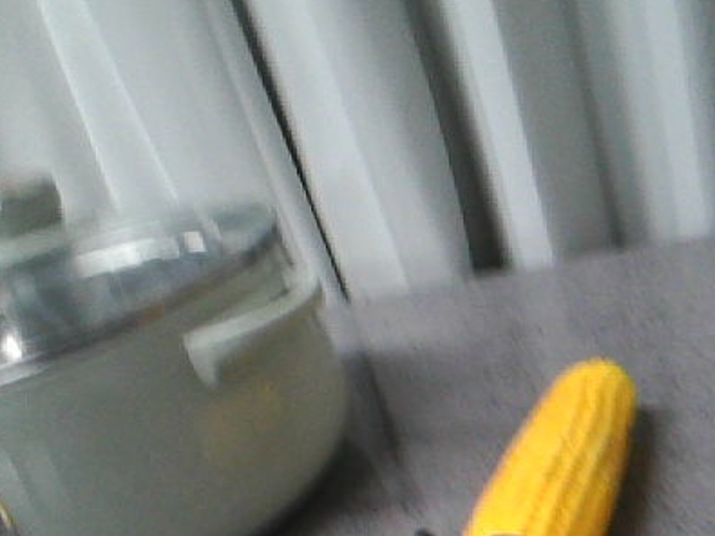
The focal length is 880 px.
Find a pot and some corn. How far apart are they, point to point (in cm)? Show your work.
Pot: at (114, 406), depth ≈ 35.2 cm
Corn: at (549, 497), depth ≈ 33.9 cm
Gap across the image ≈ 17.4 cm
Depth gap = 35.2 - 33.9 = 1.3 cm
Total distance = sqrt(gap across the image^2 + depth gap^2) = sqrt(17.4^2 + 1.3^2) = 17.4 cm
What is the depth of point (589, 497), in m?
0.349
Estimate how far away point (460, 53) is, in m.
0.660
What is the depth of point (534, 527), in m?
0.326
